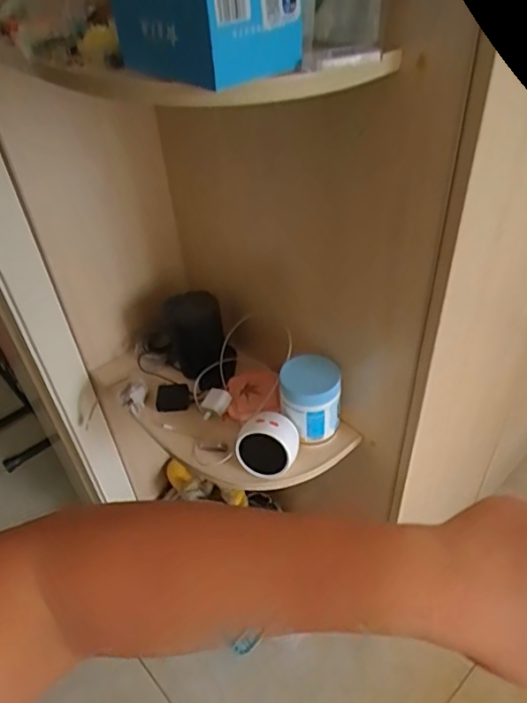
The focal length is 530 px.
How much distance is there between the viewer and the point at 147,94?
49.7 cm

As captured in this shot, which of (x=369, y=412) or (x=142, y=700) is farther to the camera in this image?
(x=142, y=700)

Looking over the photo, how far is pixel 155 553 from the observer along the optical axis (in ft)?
0.842

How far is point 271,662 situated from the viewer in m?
1.179

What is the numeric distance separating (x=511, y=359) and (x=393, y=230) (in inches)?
17.60

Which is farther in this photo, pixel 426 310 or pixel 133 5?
pixel 426 310

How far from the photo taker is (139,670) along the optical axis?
1.179 m

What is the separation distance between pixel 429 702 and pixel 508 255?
104.0 cm

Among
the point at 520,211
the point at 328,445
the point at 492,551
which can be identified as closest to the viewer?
the point at 492,551

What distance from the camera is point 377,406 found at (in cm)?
87.1

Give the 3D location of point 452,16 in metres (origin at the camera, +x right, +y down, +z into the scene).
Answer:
(0.169, -0.300, 0.480)

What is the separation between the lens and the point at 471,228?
589 millimetres

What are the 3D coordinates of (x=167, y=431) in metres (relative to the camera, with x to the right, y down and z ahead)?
(-0.167, 0.140, 0.928)

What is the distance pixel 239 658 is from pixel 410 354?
857mm

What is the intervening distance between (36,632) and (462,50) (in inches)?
21.61

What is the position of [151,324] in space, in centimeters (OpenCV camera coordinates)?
(-22.6, -5.3, 108.2)

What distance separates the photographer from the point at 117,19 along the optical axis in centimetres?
48.9

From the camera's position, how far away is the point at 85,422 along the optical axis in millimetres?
1107

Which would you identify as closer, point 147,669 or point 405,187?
point 405,187

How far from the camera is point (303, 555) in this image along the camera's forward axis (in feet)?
0.825

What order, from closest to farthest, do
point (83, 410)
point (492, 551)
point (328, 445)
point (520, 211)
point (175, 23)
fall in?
point (492, 551) → point (175, 23) → point (520, 211) → point (328, 445) → point (83, 410)

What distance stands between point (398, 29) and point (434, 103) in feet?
0.249

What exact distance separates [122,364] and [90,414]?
0.142 meters
